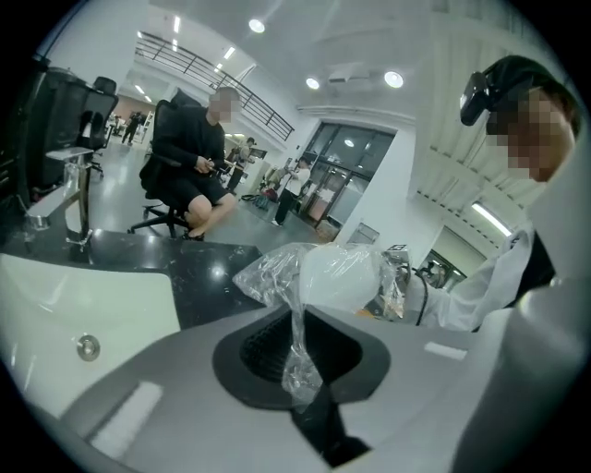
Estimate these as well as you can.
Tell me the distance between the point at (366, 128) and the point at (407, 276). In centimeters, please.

602

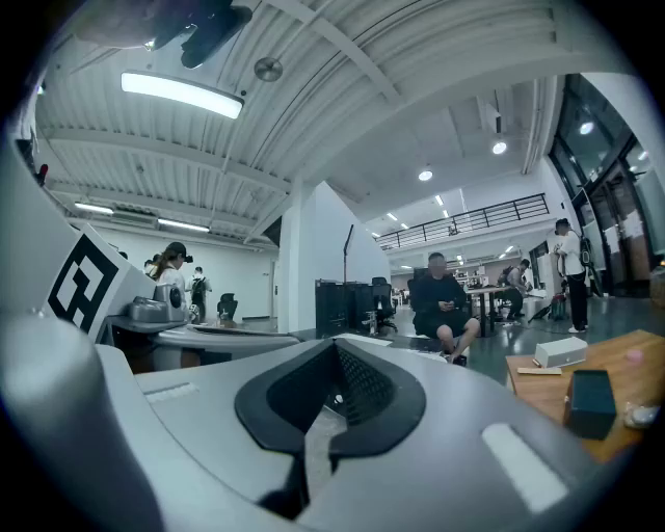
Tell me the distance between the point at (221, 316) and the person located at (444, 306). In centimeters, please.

305

